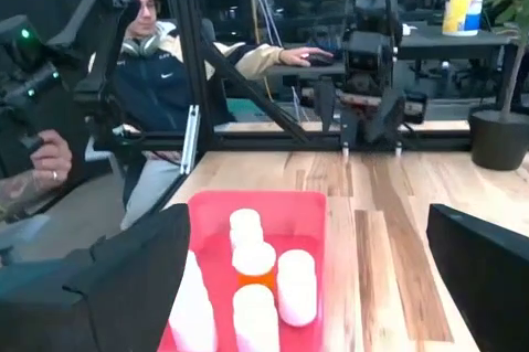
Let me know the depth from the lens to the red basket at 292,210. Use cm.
50.4 centimetres
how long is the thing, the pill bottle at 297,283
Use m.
0.078 metres
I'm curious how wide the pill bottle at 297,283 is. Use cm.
3.8 centimetres
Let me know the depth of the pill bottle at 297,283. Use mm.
348 millimetres
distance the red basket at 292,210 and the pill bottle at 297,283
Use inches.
6.5 inches
